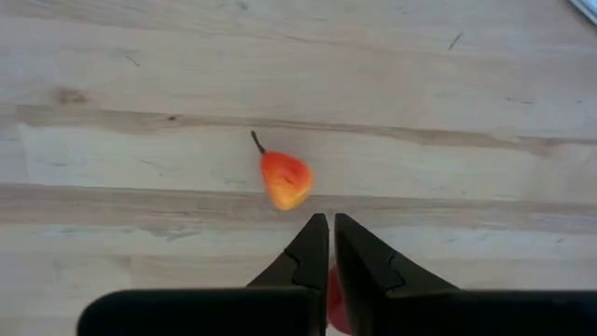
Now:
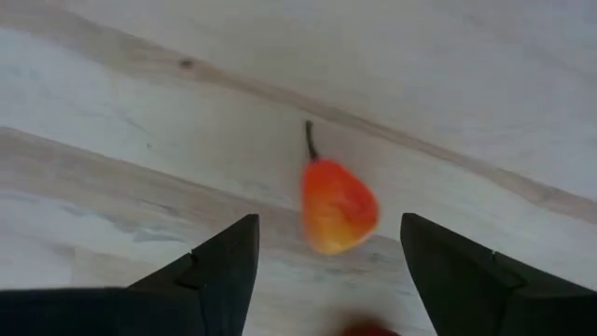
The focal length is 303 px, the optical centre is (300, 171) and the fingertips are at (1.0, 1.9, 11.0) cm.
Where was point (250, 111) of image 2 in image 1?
[218, 135]
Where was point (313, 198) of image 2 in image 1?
[268, 177]
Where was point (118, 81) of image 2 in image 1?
[133, 139]
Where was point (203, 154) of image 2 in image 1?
[197, 170]
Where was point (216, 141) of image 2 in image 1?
[203, 160]
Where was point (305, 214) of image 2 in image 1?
[266, 187]
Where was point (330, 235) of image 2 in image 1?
[283, 195]
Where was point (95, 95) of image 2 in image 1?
[121, 151]
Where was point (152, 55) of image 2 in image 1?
[150, 119]
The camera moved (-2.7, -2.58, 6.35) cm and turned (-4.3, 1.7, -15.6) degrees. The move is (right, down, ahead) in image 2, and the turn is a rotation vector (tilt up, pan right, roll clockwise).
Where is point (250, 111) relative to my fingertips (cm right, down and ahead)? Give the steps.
Match in image 1: (218, 135)
Lens distortion: small
Corrected for the turn = (218, 135) rotated by (4.3, -1.7, 15.6) degrees = (223, 89)
Shift in x = 223 - 250 = -27 px
Pixels from centre = 223 - 300 = -77 px
Depth = (focal length * move right - pixels from centre * move ahead) / shift = (303 * (-2.7) - (-77) * 6.35) / (-27) = (-818.1 - (-488.95)) / (-27) = -329.15 / (-27) = 12.2 cm
Right of the camera = (x - centre x) * depth / focal length = (250 - 300) * 12.2 / 303 = -2.0 cm
Down from the camera = (y - centre y) * depth / focal length = (111 - 171) * 12.2 / 303 = -2.4 cm
Offset = (right, down, depth) - fingertips = (-2.0, -2.4, 12.2) - (1.0, 1.9, 11.0) = (-3.0, -4.3, 1.2) cm
Between the fingers? no
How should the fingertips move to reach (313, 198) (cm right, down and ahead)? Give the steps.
Match in image 1: (268, 177)
Lens distortion: small
Corrected for the turn = (268, 177) rotated by (4.3, -1.7, 15.6) degrees = (262, 144)
Shift in y = 144 - 198 = -54 px
Pixels from centre = 144 - 171 = -27 px
Depth = (focal length * move down - pixels from centre * move ahead) / shift = (303 * (-2.58) - (-27) * 6.35) / (-54) = (-781.74 - (-171.45)) / (-54) = -610.29 / (-54) = 11.3 cm
Right of the camera = (x - centre x) * depth / focal length = (313 - 300) * 11.3 / 303 = 0.5 cm
Down from the camera = (y - centre y) * depth / focal length = (198 - 171) * 11.3 / 303 = 1.0 cm
Offset = (right, down, depth) - fingertips = (0.5, 1.0, 11.3) - (1.0, 1.9, 11.0) = (-0.5, -0.9, 0.3) cm
Between the fingers? maybe
